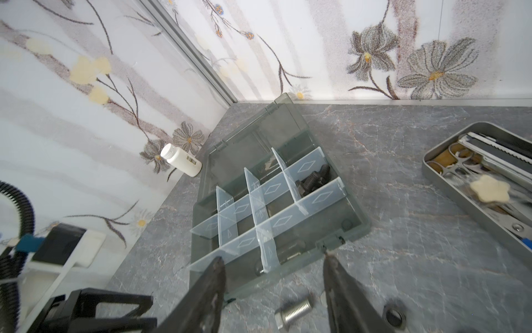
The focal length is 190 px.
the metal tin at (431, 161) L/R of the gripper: Right.
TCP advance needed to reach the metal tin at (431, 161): 6.6 inches.
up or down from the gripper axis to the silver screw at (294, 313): Down.
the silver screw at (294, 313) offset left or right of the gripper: 1.2 inches to the right.
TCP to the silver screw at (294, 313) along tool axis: 2.9 inches.
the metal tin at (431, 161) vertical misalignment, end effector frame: 1.2 inches down.
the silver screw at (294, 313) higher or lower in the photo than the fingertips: Lower.
